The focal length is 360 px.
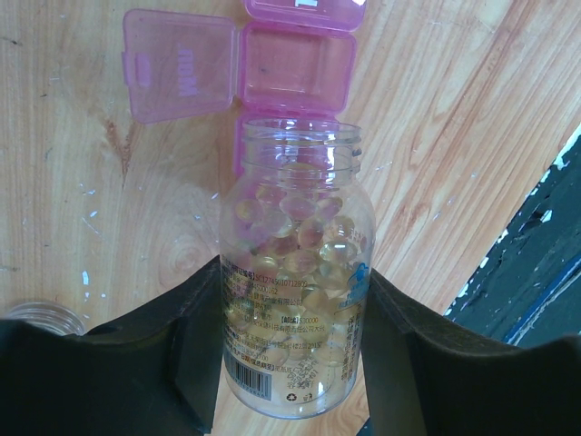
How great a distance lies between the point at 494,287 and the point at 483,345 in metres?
0.18

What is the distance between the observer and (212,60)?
10.7 centimetres

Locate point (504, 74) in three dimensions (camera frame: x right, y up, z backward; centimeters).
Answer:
(9.2, 6.4, -15.4)

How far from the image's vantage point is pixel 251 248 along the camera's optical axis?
105 mm

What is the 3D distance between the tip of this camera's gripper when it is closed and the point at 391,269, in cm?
7.8

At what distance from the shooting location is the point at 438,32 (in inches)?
5.55

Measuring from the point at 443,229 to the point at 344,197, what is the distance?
0.11m

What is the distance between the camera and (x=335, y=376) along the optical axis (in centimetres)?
11.8

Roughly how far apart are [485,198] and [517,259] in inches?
2.25

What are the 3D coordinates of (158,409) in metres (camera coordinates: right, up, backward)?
(-0.028, -0.038, -0.071)

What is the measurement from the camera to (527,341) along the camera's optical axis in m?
0.26

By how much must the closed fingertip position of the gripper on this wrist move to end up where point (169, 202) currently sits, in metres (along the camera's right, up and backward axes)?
(-0.057, 0.027, -0.012)

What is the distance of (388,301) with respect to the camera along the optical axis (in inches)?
3.89

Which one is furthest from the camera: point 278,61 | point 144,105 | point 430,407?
point 278,61

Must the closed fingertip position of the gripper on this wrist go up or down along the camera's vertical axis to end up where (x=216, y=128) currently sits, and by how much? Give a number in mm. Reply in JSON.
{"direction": "up", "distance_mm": 57}

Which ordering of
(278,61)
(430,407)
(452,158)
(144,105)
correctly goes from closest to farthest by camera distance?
(430,407)
(144,105)
(278,61)
(452,158)

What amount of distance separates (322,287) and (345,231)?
0.059ft

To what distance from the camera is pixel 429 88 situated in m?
0.15

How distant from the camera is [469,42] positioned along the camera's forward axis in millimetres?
145

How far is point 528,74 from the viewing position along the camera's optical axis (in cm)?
15.6

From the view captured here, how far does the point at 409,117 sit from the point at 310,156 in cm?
7.9

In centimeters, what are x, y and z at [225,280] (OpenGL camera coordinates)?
(-2.3, -1.9, -11.6)

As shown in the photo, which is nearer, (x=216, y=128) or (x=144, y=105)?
(x=144, y=105)

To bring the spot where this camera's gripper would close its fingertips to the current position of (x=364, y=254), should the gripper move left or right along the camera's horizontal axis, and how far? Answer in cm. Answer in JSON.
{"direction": "right", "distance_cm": 2.2}

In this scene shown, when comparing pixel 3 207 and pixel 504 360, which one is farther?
pixel 3 207

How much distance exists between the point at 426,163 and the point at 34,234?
7.30 inches

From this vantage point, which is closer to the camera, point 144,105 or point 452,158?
point 144,105
